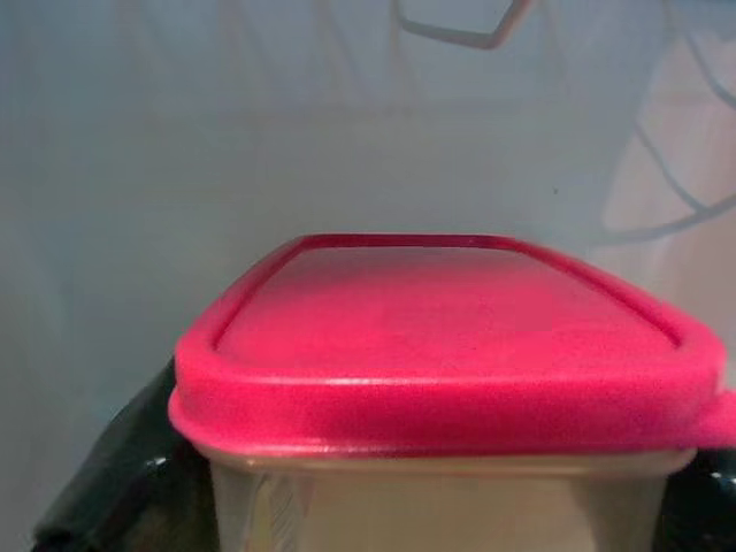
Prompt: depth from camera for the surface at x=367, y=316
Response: 65 mm

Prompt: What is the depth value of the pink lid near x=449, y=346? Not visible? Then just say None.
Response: 59 mm

